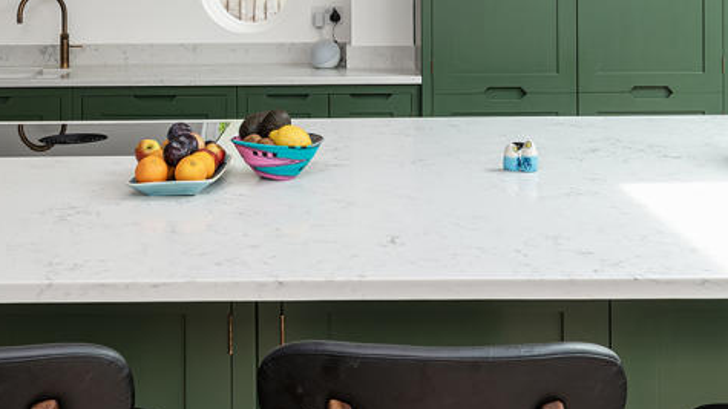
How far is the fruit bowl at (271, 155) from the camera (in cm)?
241.8
